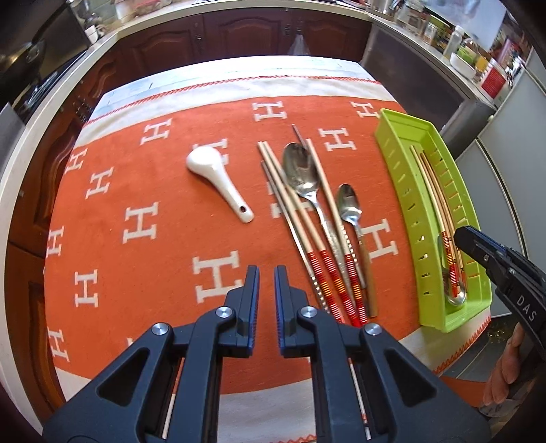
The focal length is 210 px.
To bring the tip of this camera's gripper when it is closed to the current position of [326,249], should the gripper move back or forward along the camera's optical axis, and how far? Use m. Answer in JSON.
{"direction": "forward", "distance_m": 0.072}

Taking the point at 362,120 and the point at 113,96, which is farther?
the point at 113,96

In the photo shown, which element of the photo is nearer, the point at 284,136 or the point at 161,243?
the point at 161,243

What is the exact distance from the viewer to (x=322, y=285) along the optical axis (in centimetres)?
18.7

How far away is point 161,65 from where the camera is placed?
0.65m

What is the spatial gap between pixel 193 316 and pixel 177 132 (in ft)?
0.80

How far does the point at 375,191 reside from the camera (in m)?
0.24

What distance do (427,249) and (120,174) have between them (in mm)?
392

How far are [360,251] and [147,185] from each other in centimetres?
26.0

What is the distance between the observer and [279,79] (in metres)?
0.34

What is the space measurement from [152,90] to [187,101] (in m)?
0.12

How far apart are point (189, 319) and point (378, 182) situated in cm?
27.1

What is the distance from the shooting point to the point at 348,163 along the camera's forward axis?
0.26 m

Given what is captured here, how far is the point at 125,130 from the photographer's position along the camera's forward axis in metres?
0.28

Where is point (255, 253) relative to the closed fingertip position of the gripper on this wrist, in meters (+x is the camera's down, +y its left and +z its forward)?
(0.003, 0.012, 0.073)

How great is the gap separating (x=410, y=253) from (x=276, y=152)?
208 millimetres

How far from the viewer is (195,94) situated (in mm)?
311

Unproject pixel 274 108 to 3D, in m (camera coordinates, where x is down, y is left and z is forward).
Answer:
(-0.163, -0.010, 0.294)

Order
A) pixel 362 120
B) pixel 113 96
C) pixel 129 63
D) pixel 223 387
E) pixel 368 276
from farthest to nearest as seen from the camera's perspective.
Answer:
pixel 129 63 → pixel 113 96 → pixel 362 120 → pixel 368 276 → pixel 223 387

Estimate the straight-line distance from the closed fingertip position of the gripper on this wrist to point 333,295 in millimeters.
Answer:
96

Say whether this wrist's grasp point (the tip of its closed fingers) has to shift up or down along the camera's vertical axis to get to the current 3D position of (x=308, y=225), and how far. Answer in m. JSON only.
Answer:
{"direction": "up", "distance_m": 0.024}

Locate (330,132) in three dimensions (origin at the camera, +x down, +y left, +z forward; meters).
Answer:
(-0.118, -0.090, 0.278)

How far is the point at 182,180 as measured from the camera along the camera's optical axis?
235 mm

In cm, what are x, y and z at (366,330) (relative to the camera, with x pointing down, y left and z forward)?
(4.4, -3.8, 6.4)

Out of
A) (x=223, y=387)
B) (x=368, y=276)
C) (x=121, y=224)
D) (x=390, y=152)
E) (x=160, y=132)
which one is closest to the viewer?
(x=223, y=387)

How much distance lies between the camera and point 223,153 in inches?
9.95

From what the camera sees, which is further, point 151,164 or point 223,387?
point 151,164
